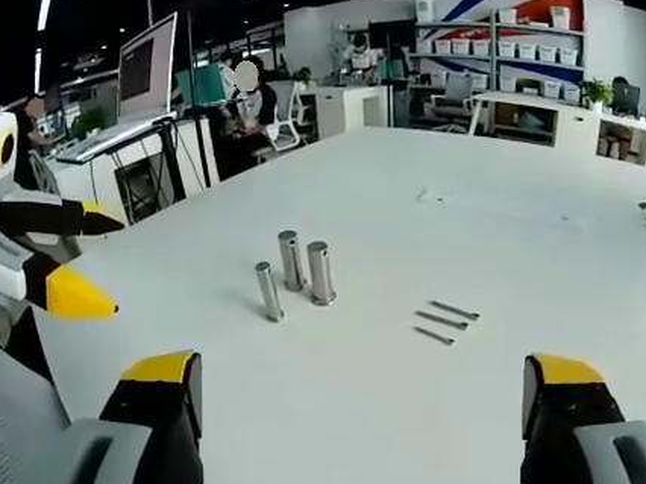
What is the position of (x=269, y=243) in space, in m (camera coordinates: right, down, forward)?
(-0.077, 0.003, 0.455)

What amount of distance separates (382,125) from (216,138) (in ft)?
7.901

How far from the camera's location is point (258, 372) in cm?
26.0

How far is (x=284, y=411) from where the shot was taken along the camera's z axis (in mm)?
223

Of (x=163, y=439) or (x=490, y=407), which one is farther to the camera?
(x=490, y=407)

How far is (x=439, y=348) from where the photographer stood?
26.2cm

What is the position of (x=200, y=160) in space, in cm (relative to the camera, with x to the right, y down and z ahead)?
(-88.3, -57.1, 213.5)

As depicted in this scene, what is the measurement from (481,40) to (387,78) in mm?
2036

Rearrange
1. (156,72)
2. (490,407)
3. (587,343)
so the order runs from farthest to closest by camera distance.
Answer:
1. (156,72)
2. (587,343)
3. (490,407)

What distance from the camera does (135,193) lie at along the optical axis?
2.386 metres

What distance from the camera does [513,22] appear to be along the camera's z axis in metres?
3.437

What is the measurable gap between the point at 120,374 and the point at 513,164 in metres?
0.866

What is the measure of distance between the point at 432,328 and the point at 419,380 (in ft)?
0.202

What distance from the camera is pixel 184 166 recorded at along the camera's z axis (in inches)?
80.82

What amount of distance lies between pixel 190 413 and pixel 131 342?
0.237m

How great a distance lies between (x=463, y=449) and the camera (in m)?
0.173

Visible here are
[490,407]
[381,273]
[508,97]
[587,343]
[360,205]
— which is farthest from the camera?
[508,97]

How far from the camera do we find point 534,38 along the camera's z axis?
3.407 metres

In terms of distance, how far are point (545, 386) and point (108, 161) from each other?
7.226ft

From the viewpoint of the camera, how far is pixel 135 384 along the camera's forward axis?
0.368 feet

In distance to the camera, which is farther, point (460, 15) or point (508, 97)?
point (460, 15)

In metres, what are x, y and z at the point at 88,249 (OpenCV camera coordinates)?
(-0.439, 0.024, 0.484)

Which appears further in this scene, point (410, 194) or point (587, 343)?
point (410, 194)
